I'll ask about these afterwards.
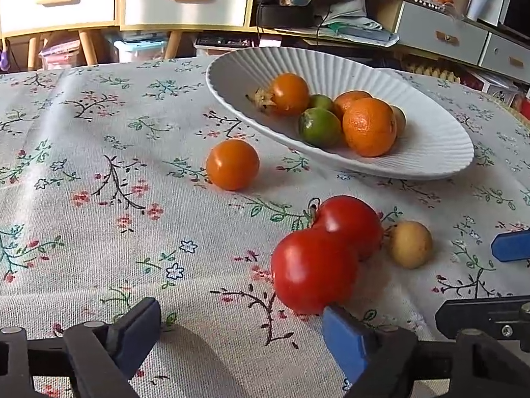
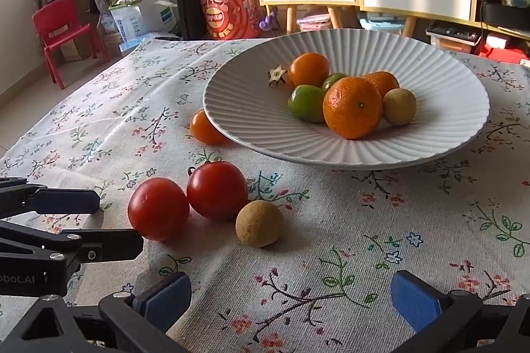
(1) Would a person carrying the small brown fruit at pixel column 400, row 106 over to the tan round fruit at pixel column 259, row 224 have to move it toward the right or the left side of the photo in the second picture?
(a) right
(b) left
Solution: b
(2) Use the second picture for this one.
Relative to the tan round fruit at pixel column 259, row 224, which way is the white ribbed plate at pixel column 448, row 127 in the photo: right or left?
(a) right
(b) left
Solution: a
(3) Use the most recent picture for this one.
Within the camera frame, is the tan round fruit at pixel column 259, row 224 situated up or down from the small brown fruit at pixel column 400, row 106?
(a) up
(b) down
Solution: b
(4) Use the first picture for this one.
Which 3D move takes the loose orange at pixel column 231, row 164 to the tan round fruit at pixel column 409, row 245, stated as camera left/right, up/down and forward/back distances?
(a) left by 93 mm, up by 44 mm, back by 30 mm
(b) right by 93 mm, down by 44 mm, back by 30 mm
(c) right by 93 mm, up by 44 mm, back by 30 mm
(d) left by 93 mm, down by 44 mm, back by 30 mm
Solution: b
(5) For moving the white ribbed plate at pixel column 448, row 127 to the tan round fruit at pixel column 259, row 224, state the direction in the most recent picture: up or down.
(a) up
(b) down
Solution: b
